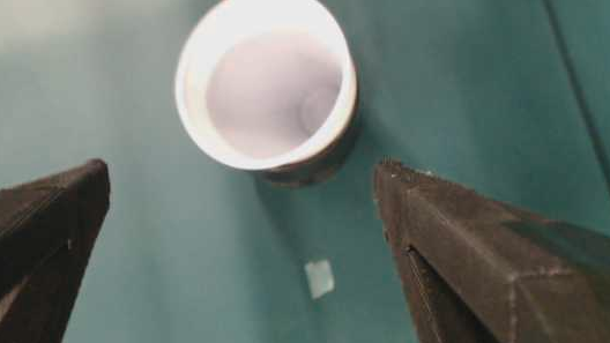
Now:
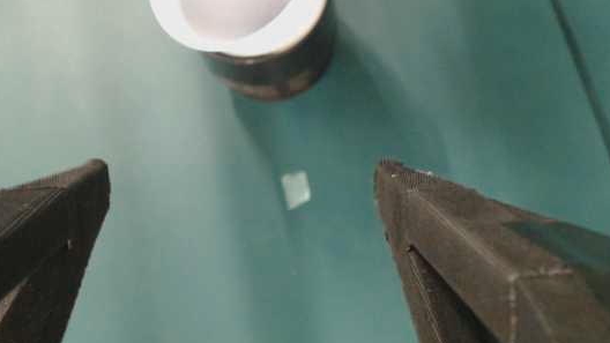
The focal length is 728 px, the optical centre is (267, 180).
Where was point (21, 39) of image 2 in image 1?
[39, 114]
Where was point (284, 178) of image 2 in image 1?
[308, 267]
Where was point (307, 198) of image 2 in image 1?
[331, 287]
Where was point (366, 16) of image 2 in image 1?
[388, 102]
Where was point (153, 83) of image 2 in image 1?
[175, 164]
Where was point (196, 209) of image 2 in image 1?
[221, 295]
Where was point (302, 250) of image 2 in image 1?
[326, 338]
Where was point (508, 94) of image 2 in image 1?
[528, 185]
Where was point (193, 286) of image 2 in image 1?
out of view
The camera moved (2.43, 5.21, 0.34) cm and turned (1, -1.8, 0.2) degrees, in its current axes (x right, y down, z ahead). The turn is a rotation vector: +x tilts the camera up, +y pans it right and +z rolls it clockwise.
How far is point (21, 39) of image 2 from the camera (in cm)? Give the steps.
Same point in image 1: (39, 114)
Lens distortion: small
Corrected for the turn = (39, 114) rotated by (-1, 1.8, -0.2) degrees = (64, 128)
Shift in y = 128 − 39 = 89 px
Pixels from centre = 128 − 180 = -52 px
Depth = (focal length × move down − pixels from centre × move ahead) / shift = (728 × 5.21 − (-52) × 0.34) / 89 = (3792.88 − (-17.68)) / 89 = 3810.56 / 89 = 42.8 cm
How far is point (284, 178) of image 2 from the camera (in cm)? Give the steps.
Same point in image 1: (308, 267)
Lens distortion: small
Corrected for the turn = (308, 267) rotated by (-1, 1.8, -0.2) degrees = (331, 280)
Shift in y = 280 − 178 = 102 px
Pixels from centre = 280 − 180 = 100 px
Depth = (focal length × move down − pixels from centre × move ahead) / shift = (728 × 5.21 − 100 × 0.34) / 102 = (3792.88 − 34) / 102 = 3758.88 / 102 = 36.9 cm
